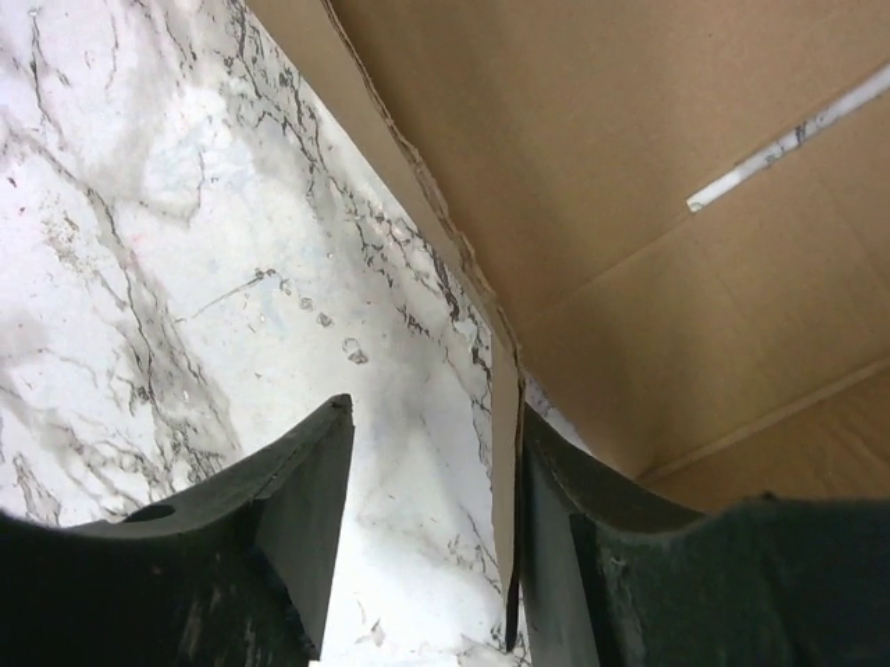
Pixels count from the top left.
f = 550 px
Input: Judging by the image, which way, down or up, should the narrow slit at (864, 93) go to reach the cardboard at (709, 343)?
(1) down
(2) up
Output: (1) down
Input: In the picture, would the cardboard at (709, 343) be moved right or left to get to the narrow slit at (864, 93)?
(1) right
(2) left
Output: (1) right
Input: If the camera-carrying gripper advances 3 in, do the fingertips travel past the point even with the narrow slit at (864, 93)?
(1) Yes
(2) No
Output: (1) Yes
